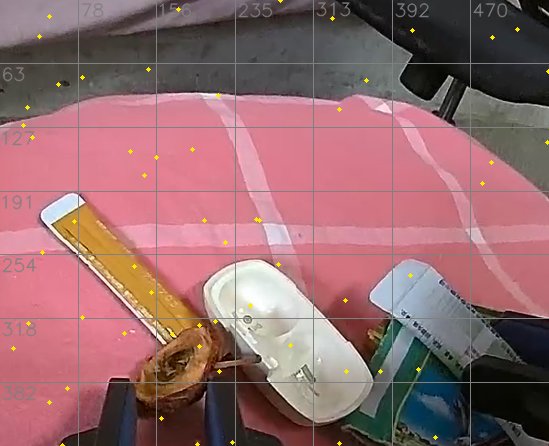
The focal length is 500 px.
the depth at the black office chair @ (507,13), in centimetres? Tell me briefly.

It's roughly 59.5 cm from the lens.

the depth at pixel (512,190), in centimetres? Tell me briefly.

I'd estimate 26.5 cm.

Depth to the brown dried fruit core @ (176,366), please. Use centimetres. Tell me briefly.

The camera is 12.2 cm from the brown dried fruit core @ (176,366).

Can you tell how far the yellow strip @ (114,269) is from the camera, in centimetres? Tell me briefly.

Approximately 14.8 cm.

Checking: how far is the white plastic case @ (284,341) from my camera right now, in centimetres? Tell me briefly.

Roughly 13.7 cm.

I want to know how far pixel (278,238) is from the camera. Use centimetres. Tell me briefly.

Pixel (278,238) sits about 18.1 cm away.

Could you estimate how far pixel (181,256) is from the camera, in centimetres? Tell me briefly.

Its depth is about 16.2 cm.

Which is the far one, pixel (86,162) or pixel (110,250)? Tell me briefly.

Pixel (86,162) is the farther one.

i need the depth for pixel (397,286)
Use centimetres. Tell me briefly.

It's roughly 15.6 cm from the lens.

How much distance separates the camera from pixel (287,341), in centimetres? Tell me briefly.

About 13.7 cm from the camera.

